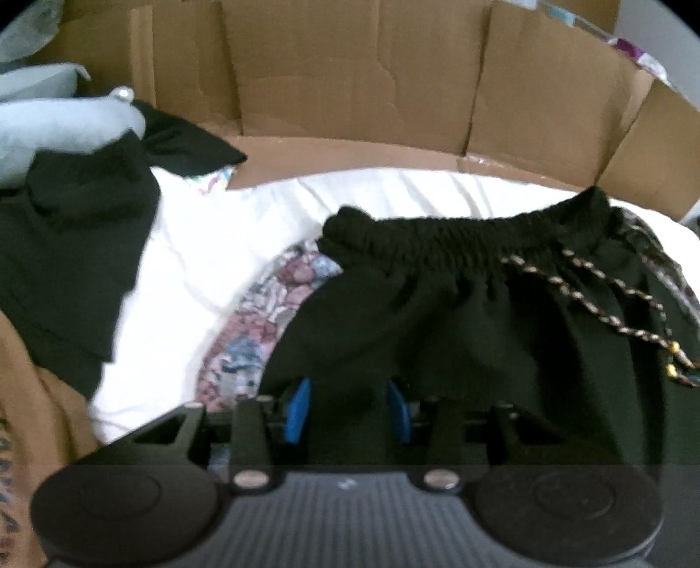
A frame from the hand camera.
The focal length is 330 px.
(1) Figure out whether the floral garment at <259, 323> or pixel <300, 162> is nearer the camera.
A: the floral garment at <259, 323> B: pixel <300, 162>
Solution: A
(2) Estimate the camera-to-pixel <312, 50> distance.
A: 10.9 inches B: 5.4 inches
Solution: A
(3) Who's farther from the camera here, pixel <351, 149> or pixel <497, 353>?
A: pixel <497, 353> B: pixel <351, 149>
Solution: B
